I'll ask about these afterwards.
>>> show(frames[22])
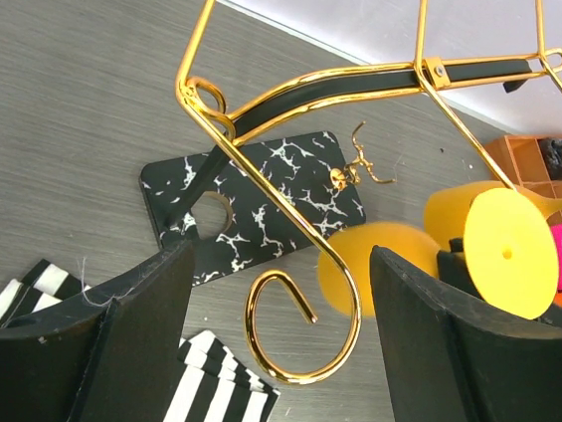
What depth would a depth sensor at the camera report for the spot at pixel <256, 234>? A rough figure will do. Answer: 447 mm
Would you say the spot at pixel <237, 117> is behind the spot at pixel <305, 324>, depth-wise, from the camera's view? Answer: no
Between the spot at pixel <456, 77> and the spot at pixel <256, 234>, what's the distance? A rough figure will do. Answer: 269 mm
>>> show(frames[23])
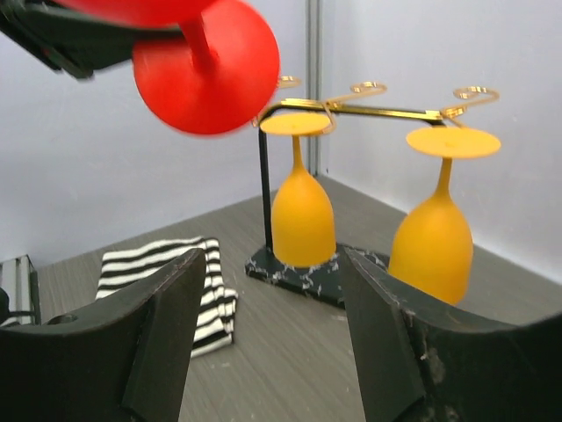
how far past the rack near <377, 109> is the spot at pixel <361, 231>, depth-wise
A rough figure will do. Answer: 273 mm
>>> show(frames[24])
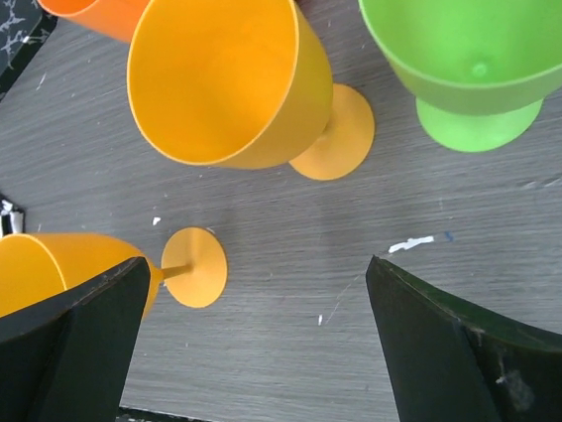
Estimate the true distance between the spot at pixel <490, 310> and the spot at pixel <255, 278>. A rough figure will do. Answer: 253 mm
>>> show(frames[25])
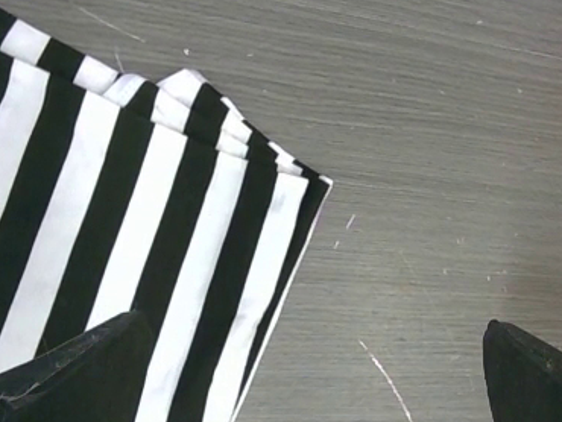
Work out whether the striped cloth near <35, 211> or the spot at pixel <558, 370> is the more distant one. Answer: the striped cloth near <35, 211>
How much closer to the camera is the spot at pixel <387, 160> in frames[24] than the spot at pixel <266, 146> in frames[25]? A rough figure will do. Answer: 63 mm
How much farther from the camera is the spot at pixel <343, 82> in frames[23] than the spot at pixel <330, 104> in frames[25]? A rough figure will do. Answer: 462 mm
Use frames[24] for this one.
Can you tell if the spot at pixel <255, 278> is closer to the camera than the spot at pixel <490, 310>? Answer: no
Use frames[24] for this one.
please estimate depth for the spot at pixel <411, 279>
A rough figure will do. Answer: 116 mm
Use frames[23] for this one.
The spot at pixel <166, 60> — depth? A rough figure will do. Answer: 169 mm
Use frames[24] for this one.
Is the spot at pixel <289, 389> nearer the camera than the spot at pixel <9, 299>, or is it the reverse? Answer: the spot at pixel <9, 299>
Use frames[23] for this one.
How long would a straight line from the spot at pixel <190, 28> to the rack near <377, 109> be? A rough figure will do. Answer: 338 mm
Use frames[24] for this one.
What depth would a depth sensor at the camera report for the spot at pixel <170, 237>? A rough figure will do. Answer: 366 mm
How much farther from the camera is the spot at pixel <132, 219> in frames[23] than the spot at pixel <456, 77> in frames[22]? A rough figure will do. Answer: 528 mm
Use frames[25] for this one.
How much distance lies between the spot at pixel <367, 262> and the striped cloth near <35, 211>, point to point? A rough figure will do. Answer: 190 mm
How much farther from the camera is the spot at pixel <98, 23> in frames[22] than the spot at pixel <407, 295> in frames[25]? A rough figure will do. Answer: 73 mm
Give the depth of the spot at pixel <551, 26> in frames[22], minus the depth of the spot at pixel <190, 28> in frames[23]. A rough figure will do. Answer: 393 mm
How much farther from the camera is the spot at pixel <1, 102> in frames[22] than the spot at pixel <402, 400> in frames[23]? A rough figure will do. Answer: 307 mm
